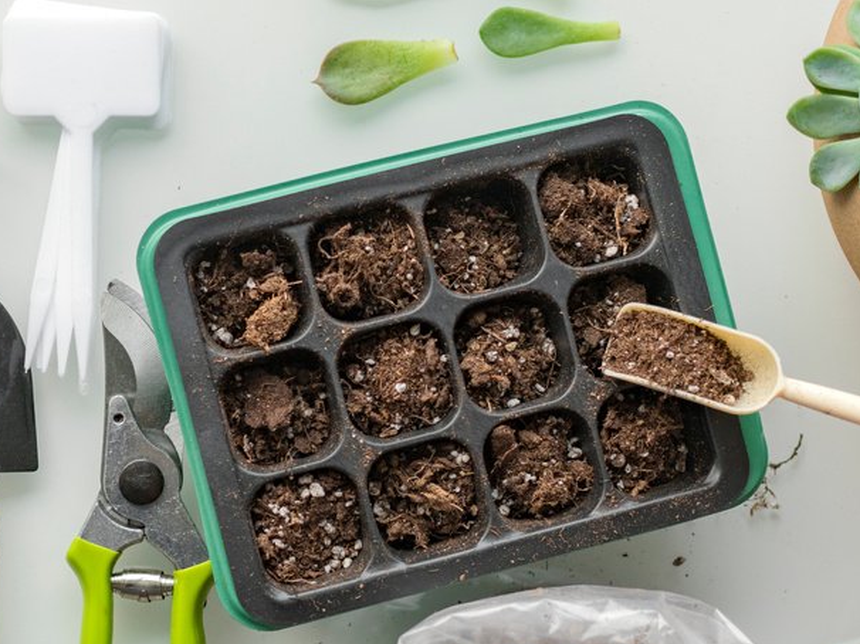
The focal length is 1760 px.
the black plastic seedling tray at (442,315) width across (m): 0.174
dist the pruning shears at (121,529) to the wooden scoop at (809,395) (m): 0.229
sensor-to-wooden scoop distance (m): 0.529
